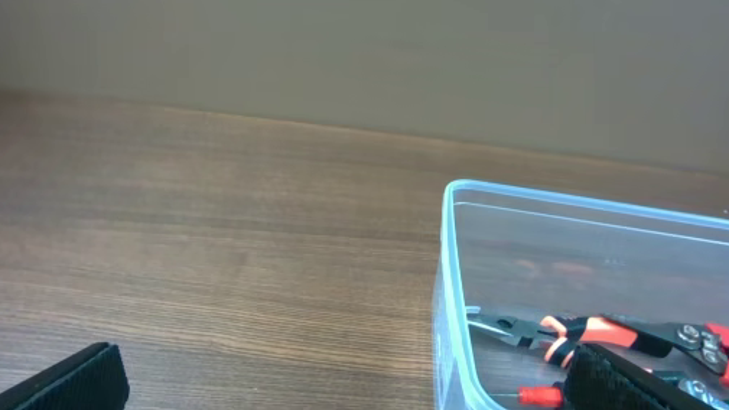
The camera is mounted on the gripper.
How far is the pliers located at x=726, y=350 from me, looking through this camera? 32.4 cm
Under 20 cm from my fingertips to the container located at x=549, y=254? no
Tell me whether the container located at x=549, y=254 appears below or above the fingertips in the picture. above
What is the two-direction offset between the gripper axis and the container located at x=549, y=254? right by 15.3 cm, down by 12.4 cm
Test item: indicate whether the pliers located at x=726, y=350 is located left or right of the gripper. right
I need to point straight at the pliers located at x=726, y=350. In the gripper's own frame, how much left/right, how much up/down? right by 26.4 cm, down by 16.4 cm
